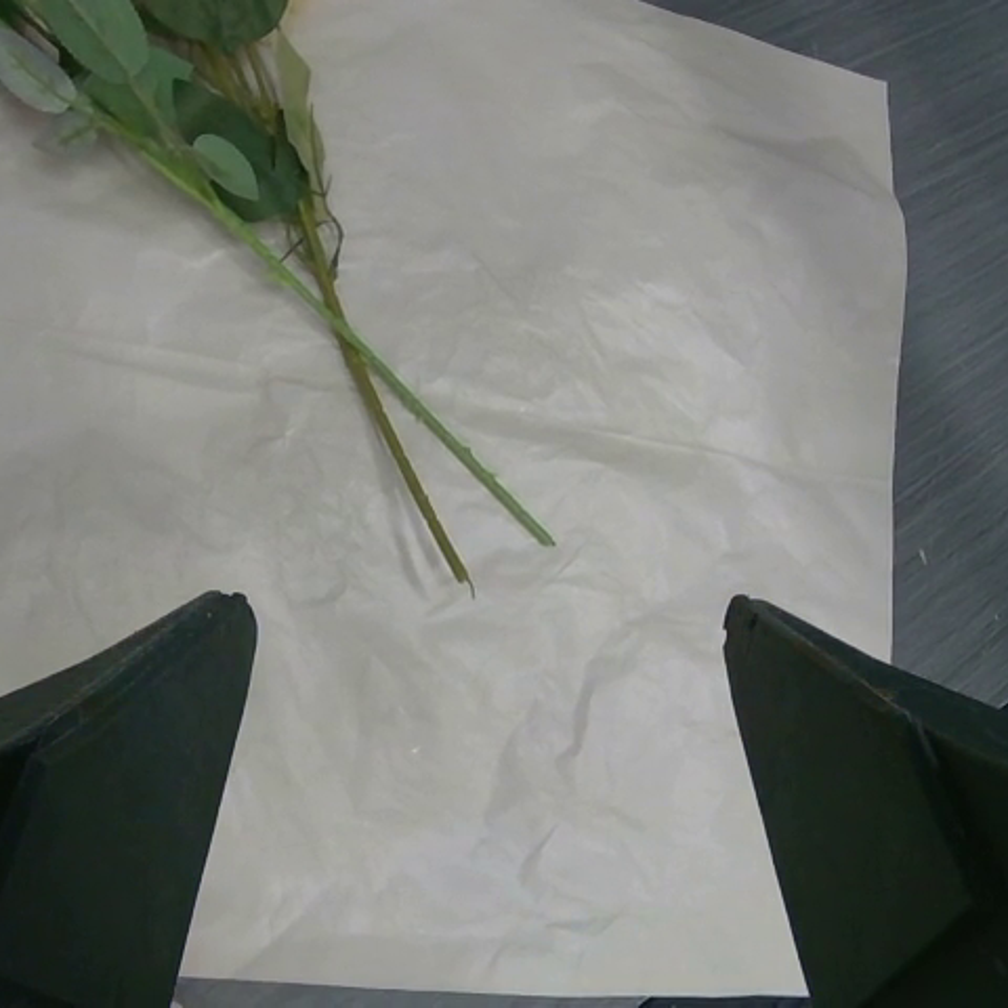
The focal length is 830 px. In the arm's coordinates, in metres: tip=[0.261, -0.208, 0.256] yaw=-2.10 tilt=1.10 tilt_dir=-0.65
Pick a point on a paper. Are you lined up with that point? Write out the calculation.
Paper: pixel (618, 211)
Where the gripper would land if lowered vertically: (364, 655)
Offset right in the image ~ 0.128 m
Offset up in the image ~ 0.241 m
Image right, in the arm's axes = (cos(yaw), sin(yaw)) = (cos(-2.10), sin(-2.10)) = (-0.505, -0.863)
Image up, in the arm's axes = (-sin(yaw), cos(yaw)) = (0.863, -0.505)
Move = offset right * image right + offset up * image up = 0.128 * (-0.505, -0.863) + 0.241 * (0.863, -0.505) = (0.143, -0.232) m
New position = tip + move = (0.261, -0.208) + (0.143, -0.232) = (0.404, -0.440) m
Distance to move = sqrt(0.143**2 + (-0.232)**2) = 0.273 m
Lined up (within 0.02 m)? 0.273 >= 0.02, so no
